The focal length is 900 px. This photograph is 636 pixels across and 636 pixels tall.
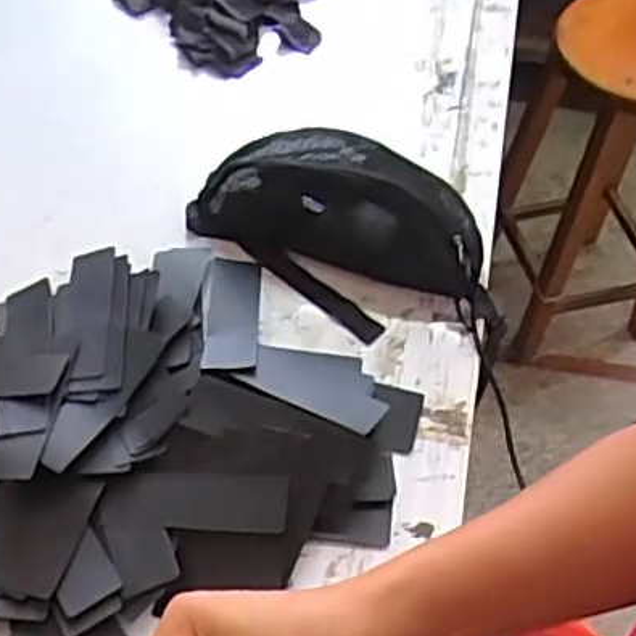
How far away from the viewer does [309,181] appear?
0.878 m

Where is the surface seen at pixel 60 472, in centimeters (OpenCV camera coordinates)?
(-20.8, 12.5, 72.6)

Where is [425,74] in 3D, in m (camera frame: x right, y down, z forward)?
(0.129, -0.289, 1.085)

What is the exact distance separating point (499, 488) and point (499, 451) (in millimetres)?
74

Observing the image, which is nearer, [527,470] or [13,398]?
[13,398]

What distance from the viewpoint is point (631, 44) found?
1.342 metres

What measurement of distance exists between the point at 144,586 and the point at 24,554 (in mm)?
98

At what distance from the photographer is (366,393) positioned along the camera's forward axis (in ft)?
2.566

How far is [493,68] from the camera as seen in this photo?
1093 mm

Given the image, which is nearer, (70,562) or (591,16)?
(70,562)

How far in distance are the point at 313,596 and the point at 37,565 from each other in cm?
38.1

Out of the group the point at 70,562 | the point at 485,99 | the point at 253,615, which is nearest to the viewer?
the point at 253,615

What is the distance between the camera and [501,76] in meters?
1.078

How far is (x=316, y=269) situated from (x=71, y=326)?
238 mm

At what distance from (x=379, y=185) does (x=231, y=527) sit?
36.7cm

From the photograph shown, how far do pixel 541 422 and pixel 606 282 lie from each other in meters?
0.392

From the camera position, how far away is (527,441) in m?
1.673

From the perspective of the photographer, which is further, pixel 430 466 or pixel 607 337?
pixel 607 337

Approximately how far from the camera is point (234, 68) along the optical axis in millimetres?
1063

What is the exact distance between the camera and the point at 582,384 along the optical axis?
1741 millimetres

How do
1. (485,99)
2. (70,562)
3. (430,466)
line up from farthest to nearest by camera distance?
(485,99)
(430,466)
(70,562)

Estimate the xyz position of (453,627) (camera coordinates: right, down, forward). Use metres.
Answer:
(0.060, 0.136, 0.391)

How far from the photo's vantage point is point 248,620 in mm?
368
